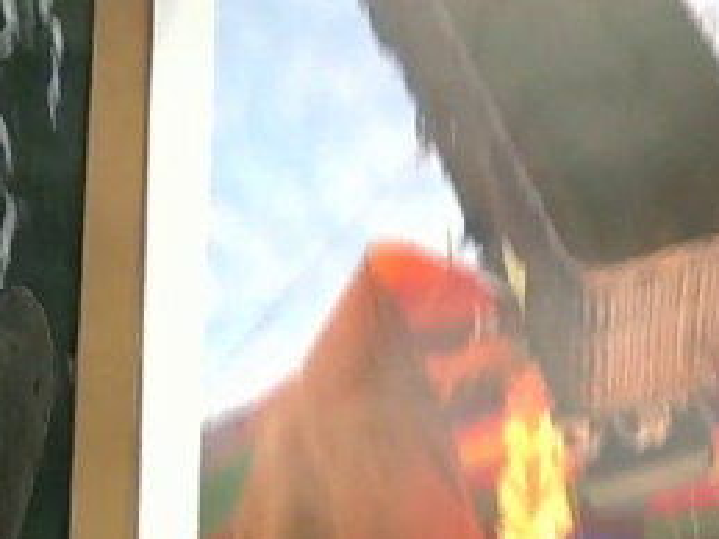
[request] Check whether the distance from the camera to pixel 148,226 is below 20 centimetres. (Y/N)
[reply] N.
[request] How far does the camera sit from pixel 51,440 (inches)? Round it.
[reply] 13 inches.
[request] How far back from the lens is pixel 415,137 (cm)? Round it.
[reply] 33 centimetres.
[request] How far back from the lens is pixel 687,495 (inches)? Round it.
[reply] 15 inches.
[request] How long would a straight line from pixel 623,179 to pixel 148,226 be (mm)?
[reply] 136 millimetres.
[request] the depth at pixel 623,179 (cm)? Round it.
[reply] 35 centimetres.
